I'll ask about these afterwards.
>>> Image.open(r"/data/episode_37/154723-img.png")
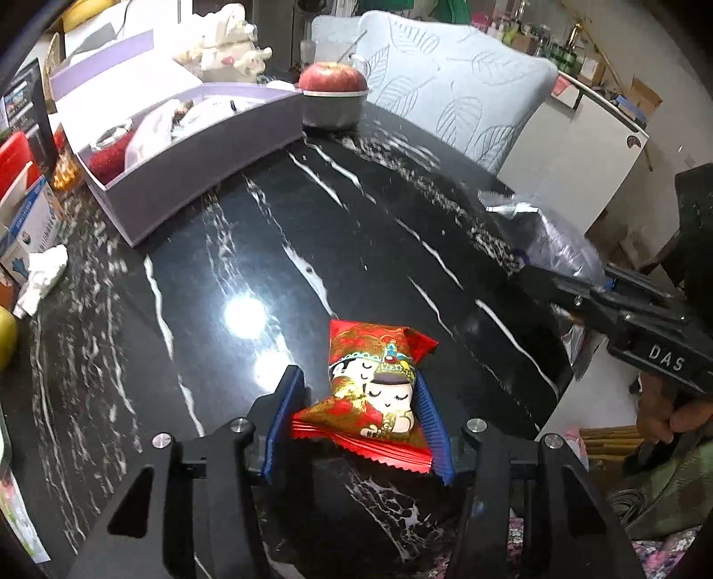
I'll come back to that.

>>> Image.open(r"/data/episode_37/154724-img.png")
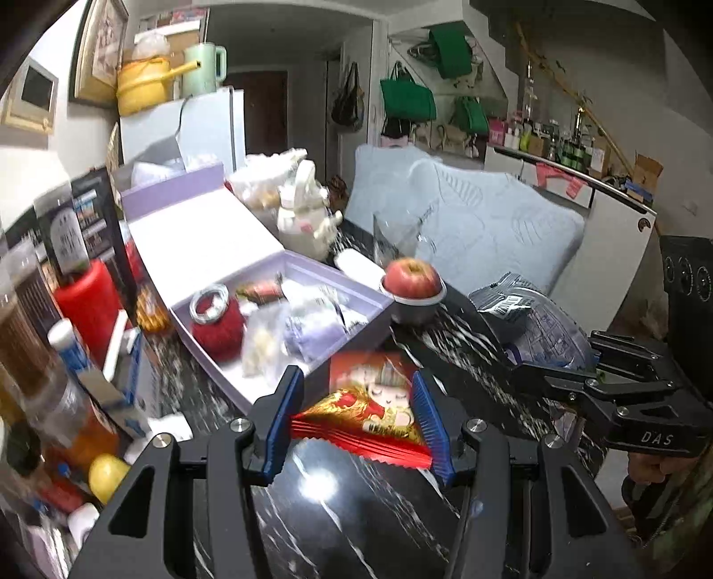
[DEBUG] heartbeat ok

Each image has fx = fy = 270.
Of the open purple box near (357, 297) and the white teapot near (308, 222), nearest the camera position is the open purple box.
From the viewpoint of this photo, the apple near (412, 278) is 35.0cm away.
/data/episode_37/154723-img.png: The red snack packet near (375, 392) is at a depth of 8.9cm.
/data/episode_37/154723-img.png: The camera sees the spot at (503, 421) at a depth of 12.6cm.
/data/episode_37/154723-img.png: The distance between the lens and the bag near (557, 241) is 11.7cm.
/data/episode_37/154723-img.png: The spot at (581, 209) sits 103.9cm from the camera.
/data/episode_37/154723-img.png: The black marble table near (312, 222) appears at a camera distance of 18.9cm.
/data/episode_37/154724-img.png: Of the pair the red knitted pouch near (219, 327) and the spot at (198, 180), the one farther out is the spot at (198, 180).
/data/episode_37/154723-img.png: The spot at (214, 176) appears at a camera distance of 20.2cm.
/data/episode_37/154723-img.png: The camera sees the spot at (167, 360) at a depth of 12.4cm.
